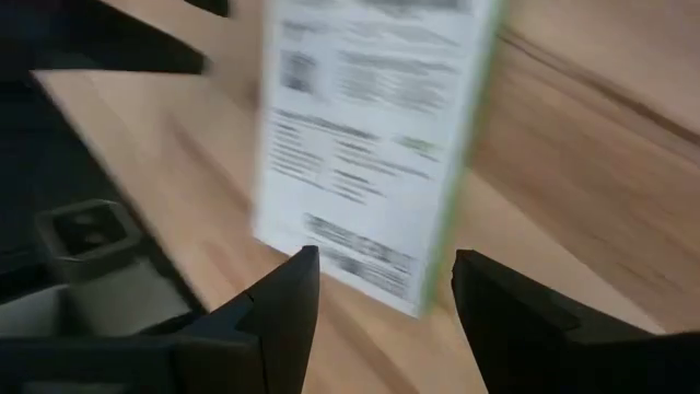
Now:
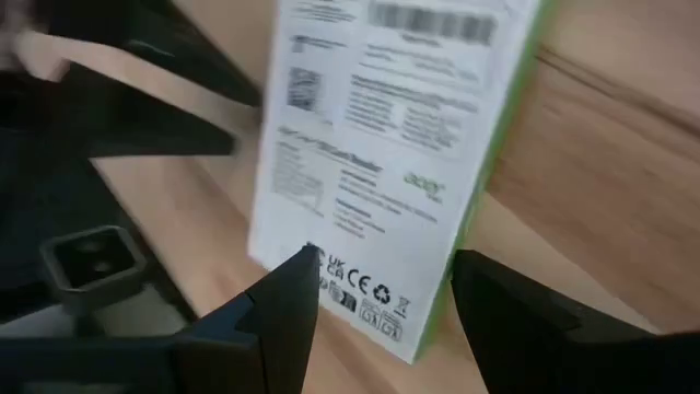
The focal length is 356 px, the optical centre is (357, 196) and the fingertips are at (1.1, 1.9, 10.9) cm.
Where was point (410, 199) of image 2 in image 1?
[405, 161]
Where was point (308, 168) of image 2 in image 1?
[307, 145]
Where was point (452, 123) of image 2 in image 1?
[439, 86]
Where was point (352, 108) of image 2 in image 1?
[344, 84]
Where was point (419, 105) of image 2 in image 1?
[407, 73]
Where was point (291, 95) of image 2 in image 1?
[287, 79]
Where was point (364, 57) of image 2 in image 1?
[351, 34]
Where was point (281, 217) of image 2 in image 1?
[284, 194]
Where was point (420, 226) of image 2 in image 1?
[416, 184]
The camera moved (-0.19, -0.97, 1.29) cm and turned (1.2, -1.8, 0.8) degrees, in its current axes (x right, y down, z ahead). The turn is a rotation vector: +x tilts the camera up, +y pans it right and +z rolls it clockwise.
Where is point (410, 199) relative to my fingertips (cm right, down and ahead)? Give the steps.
In image 1: (405, 161)
Lens distortion: small
Corrected for the turn = (405, 161) rotated by (-1.2, 1.8, -0.8) degrees = (416, 168)
Disparity in y = 168 - 199 = -31 px
Pixels from centre = 168 - 196 = -28 px
Depth = (focal length * move down - pixels from centre * move ahead) / disparity = (356 * (-0.97) - (-28) * 1.29) / (-31) = (-345.32 - (-36.12)) / (-31) = -309.2 / (-31) = 10.0 cm
Right of the camera = (x - centre x) * depth / focal length = (410 - 357) * 10.0 / 356 = 1.5 cm
Down from the camera = (y - centre y) * depth / focal length = (199 - 196) * 10.0 / 356 = 0.1 cm
From the fingertips = (right, down, depth) - fingertips = (1.5, 0.1, 10.0) - (1.1, 1.9, 10.9) = (0.4, -1.8, -0.9) cm
Would the fingertips close on that exact spot? no
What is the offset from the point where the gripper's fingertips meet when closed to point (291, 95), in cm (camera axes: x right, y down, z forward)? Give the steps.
In image 1: (287, 79)
Lens distortion: small
Corrected for the turn = (287, 79) rotated by (-1.2, 1.8, -0.8) degrees = (297, 89)
Disparity in x = 297 - 291 = 6 px, too small to triangulate
Estimated depth ~ 12.6 cm
Right of the camera = (x - centre x) * depth / focal length = (291 - 357) * 12.6 / 356 = -2.3 cm
Down from the camera = (y - centre y) * depth / focal length = (95 - 196) * 12.6 / 356 = -3.6 cm
From the fingertips = (right, down, depth) - fingertips = (-2.3, -3.6, 12.6) - (1.1, 1.9, 10.9) = (-3.4, -5.5, 1.7) cm
Would the fingertips close on that exact spot? no
